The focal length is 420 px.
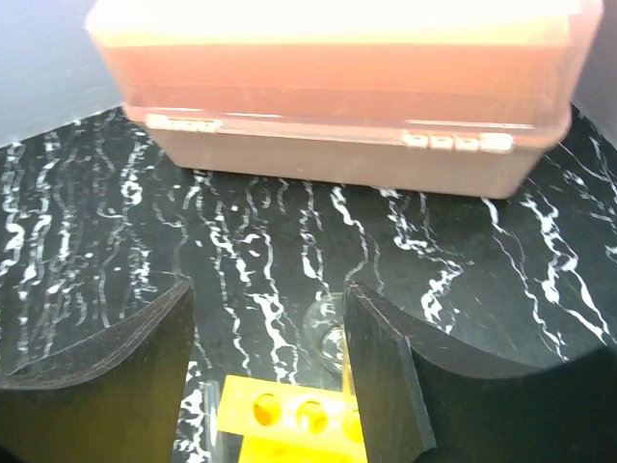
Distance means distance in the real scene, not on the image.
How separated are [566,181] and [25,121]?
723mm

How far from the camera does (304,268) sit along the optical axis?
44.4cm

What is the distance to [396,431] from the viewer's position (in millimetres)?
90

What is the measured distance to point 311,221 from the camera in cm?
47.2

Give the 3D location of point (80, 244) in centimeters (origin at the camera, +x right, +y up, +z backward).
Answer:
(-28.7, -1.6, -50.2)

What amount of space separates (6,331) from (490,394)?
55.7cm

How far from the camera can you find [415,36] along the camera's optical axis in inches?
12.02

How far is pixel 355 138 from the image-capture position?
381 millimetres

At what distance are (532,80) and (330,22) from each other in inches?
6.00

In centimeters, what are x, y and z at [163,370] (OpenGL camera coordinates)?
(-3.7, -3.6, -10.3)

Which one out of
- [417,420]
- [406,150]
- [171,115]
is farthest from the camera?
[171,115]

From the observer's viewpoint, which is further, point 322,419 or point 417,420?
point 322,419

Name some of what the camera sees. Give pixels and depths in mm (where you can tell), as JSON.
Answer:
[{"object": "rack", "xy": [299, 415], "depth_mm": 286}, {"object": "clear glass beaker", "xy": [325, 327]}]

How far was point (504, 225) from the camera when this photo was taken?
0.439m

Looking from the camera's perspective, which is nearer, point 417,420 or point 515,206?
point 417,420

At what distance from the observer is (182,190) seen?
52.1 centimetres

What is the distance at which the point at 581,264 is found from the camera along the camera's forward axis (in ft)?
1.340

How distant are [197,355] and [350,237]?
200mm
